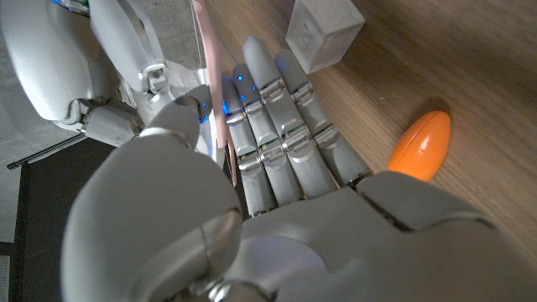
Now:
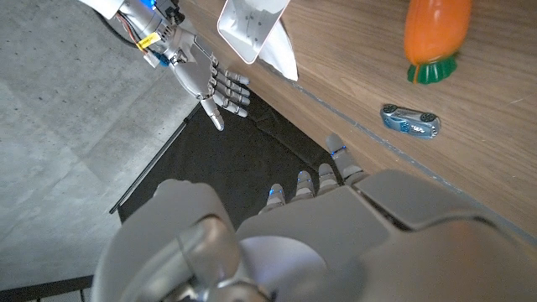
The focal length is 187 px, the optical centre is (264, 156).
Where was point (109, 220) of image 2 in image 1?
[4, 174]
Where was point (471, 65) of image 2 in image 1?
hidden
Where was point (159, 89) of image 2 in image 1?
hidden
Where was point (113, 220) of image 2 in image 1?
[10, 176]
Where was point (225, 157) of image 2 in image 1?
hidden
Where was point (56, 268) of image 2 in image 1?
out of view
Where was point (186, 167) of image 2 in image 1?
hidden
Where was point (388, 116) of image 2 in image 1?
hidden
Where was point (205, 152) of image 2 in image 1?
hidden
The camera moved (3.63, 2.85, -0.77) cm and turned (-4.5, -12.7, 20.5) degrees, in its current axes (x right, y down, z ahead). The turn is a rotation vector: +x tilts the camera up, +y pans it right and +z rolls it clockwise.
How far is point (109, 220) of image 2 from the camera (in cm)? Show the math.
Match in image 1: (4, 174)
Lens distortion: small
Without the rotation = (4, 174) rotated by (4.5, 12.7, -20.5) degrees = (115, 220)
Parallax in x = 115 - 109 = 6 px, too small to triangulate
Depth by eye ≈ 111.1 cm
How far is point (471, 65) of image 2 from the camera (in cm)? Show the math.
Match in image 1: hidden, so can't triangulate
Depth by eye ≈ 17.8 cm
